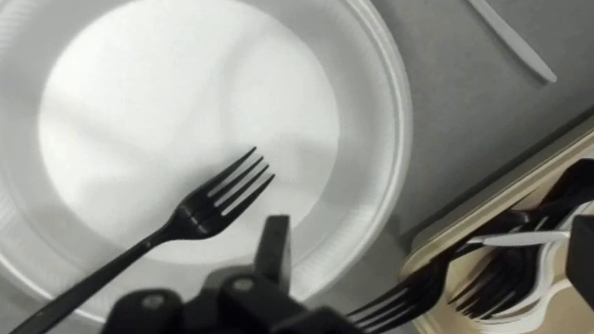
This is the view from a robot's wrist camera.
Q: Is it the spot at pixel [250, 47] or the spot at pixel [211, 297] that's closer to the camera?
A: the spot at pixel [211, 297]
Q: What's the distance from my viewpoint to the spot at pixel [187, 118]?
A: roughly 276 millimetres
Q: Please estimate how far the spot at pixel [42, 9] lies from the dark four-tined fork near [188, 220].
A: roughly 121 millimetres
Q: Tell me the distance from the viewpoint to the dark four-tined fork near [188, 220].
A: roughly 282 millimetres
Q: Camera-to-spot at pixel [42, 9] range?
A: roughly 228 millimetres
